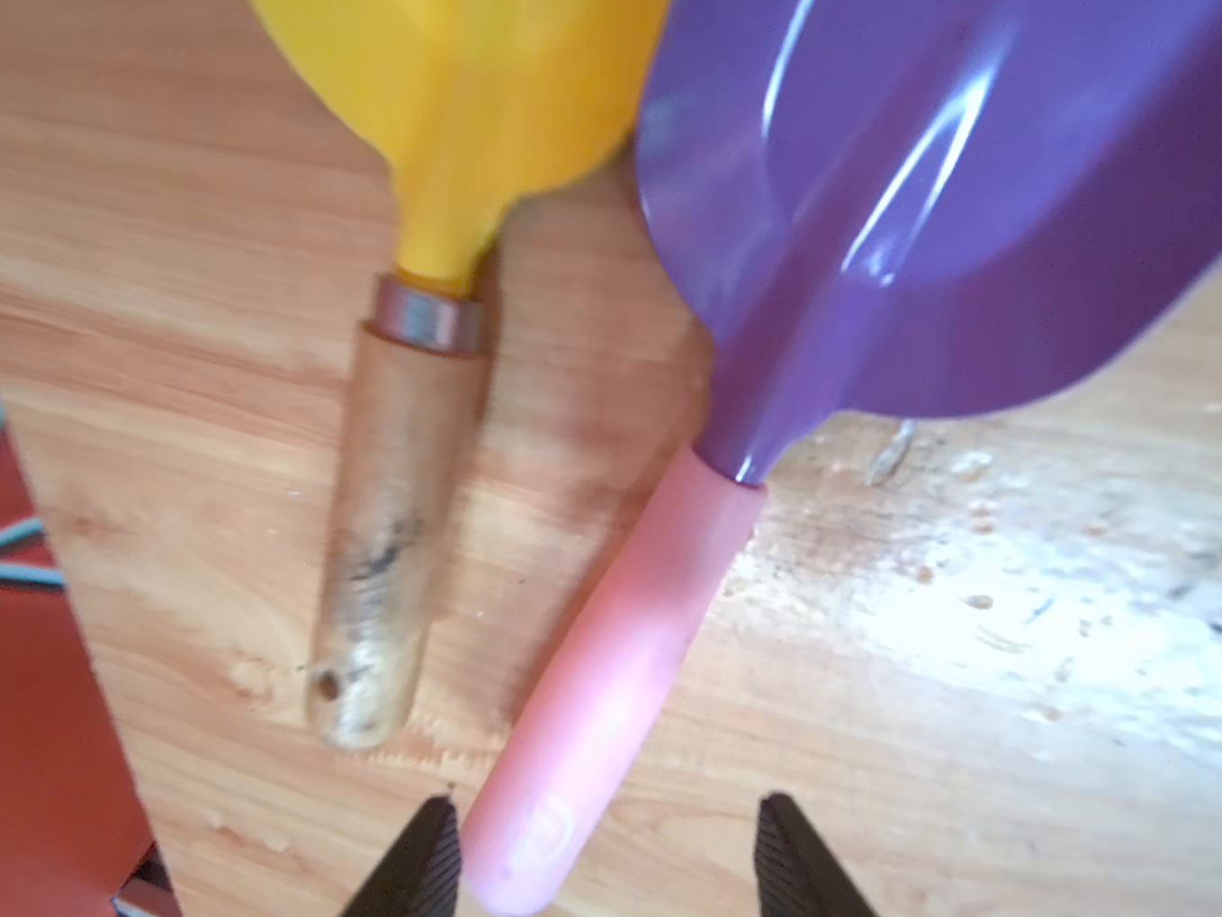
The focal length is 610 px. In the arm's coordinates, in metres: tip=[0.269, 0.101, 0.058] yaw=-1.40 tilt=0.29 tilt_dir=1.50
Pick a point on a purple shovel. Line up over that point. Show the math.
Purple shovel: pixel (988, 196)
Spot straight below the gripper: (629, 735)
Error right in the image ≈ 0.045 m
Error up in the image ≈ 0.085 m
Image right, in the arm's axes = (cos(yaw), sin(yaw)) = (cos(-1.40), sin(-1.40)) = (0.170, -0.985)
Image up, in the arm's axes = (-sin(yaw), cos(yaw)) = (0.985, 0.170)
Move = error right · image right + error up · image up = 0.045 · (0.170, -0.985) + 0.085 · (0.985, 0.170) = (0.091, -0.030) m
Goal = tip + move = (0.269, 0.101) + (0.091, -0.030) = (0.360, 0.071) m
Distance to move = √(0.091² + (-0.030)²) = 0.096 m
Lined up before the move (within 0.02 m)? 0.096 ≥ 0.02, so no
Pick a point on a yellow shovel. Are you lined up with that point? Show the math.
Yellow shovel: pixel (464, 73)
Spot straight below the gripper: (629, 735)
Error right in the image ≈ -0.031 m
Error up in the image ≈ 0.102 m
Image right, in the arm's axes = (cos(yaw), sin(yaw)) = (cos(-1.40), sin(-1.40)) = (0.170, -0.985)
Image up, in the arm's axes = (-sin(yaw), cos(yaw)) = (0.985, 0.170)
Move = error right · image right + error up · image up = -0.031 · (0.170, -0.985) + 0.102 · (0.985, 0.170) = (0.095, 0.048) m
Goal = tip + move = (0.269, 0.101) + (0.095, 0.048) = (0.364, 0.149) m
Distance to move = √(0.095² + 0.048²) = 0.106 m
Lined up (within 0.02 m)? 0.106 ≥ 0.02, so no
